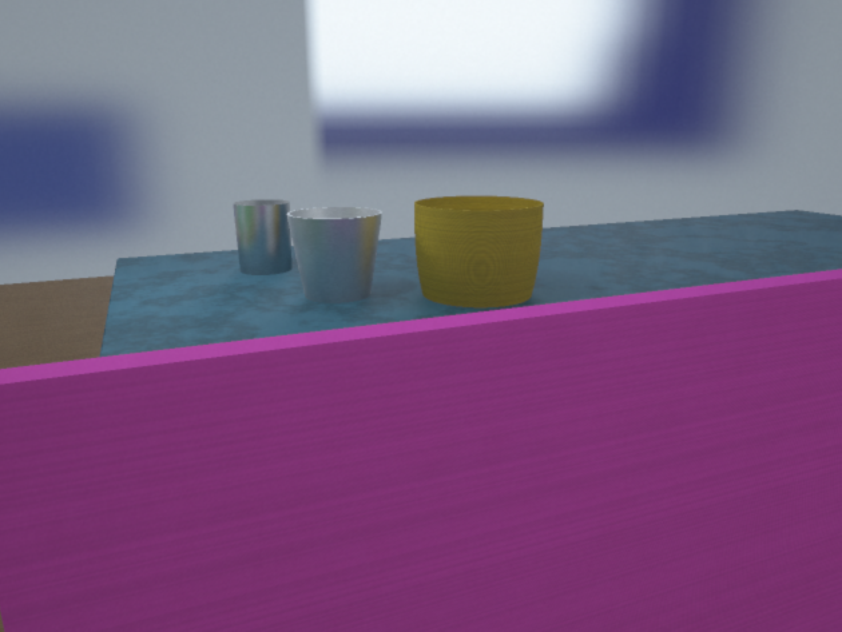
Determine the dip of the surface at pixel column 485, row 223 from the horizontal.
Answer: 90°
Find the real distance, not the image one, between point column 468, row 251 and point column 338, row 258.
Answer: 17.9 centimetres
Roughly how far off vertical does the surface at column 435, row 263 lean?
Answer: 5°
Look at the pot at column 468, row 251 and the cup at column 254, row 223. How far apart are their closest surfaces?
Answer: 25.6 centimetres
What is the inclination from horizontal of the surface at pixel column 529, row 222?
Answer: 89°
